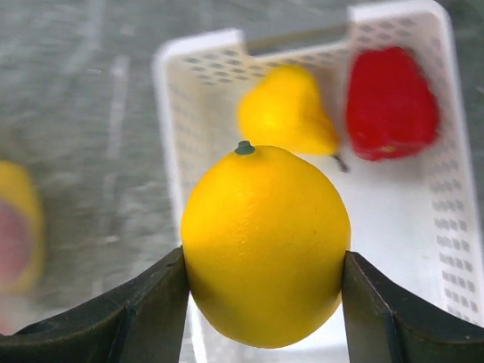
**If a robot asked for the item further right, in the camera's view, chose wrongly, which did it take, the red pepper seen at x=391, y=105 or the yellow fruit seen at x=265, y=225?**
The yellow fruit

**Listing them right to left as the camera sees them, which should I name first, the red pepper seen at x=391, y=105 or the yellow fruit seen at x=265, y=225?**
The red pepper

